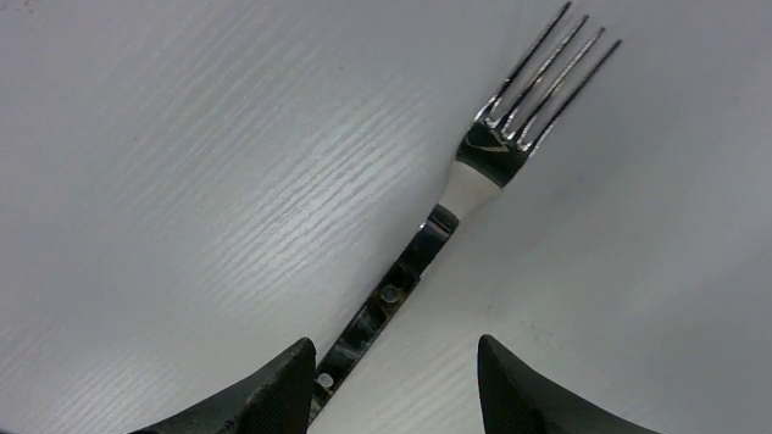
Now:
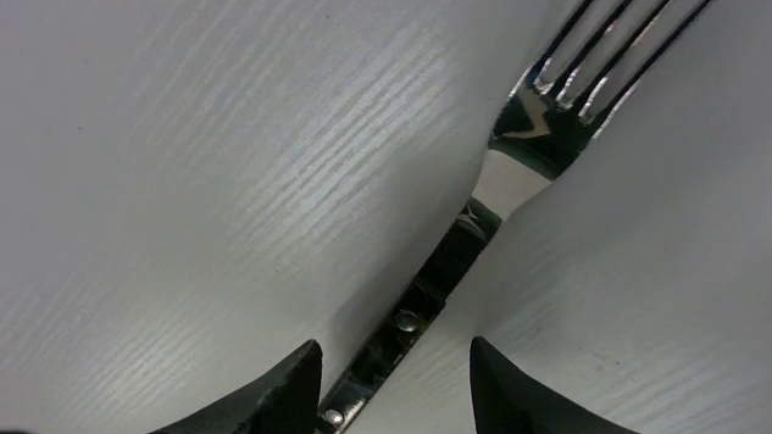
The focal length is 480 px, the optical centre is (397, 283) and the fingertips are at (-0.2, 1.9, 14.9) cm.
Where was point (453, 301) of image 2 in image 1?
[424, 282]
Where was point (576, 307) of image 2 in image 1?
[517, 287]
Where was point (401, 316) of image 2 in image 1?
[386, 290]
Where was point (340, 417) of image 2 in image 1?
[331, 381]
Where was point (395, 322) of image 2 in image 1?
[381, 295]
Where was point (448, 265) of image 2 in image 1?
[422, 249]
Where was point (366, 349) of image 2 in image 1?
[356, 318]
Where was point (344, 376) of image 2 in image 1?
[336, 342]
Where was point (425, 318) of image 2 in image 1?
[404, 291]
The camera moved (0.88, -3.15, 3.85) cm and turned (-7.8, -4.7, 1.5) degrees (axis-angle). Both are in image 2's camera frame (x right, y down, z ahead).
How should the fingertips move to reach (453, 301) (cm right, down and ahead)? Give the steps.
Same point in image 1: (424, 282)
Lens distortion: small
With the camera's turn undone = (424, 282) rotated by (7.8, 4.7, -1.5) degrees = (463, 215)
Parallax in y = 215 - 301 = -86 px
Pixels from centre = 215 - 283 = -68 px
Depth = (focal length × move down - pixels from centre × move ahead) / parallax = (480 × (-3.15) - (-68) × 3.85) / (-86) = (-1512 - (-261.8)) / (-86) = -1250.2 / (-86) = 14.5 cm
Right of the camera = (x - centre x) × depth / focal length = (453 - 397) × 14.5 / 480 = 1.7 cm
Down from the camera = (y - centre y) × depth / focal length = (301 - 283) × 14.5 / 480 = 0.5 cm
From the fingertips = (right, down, depth) - fingertips = (1.7, 0.5, 14.5) - (-0.2, 1.9, 14.9) = (1.9, -1.4, -0.4) cm
Between the fingers? maybe
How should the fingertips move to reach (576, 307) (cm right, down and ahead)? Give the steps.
Same point in image 1: (517, 287)
Lens distortion: small
With the camera's turn undone = (517, 287) rotated by (7.8, 4.7, -1.5) degrees = (560, 217)
Parallax in y = 217 - 307 = -90 px
Pixels from centre = 217 - 283 = -66 px
Depth = (focal length × move down - pixels from centre × move ahead) / parallax = (480 × (-3.15) - (-66) × 3.85) / (-90) = (-1512 - (-254.1)) / (-90) = -1257.9 / (-90) = 14.0 cm
Right of the camera = (x - centre x) × depth / focal length = (576 - 397) × 14.0 / 480 = 5.2 cm
Down from the camera = (y - centre y) × depth / focal length = (307 - 283) × 14.0 / 480 = 0.7 cm
From the fingertips = (right, down, depth) - fingertips = (5.2, 0.7, 14.0) - (-0.2, 1.9, 14.9) = (5.4, -1.2, -0.9) cm
Between the fingers? no
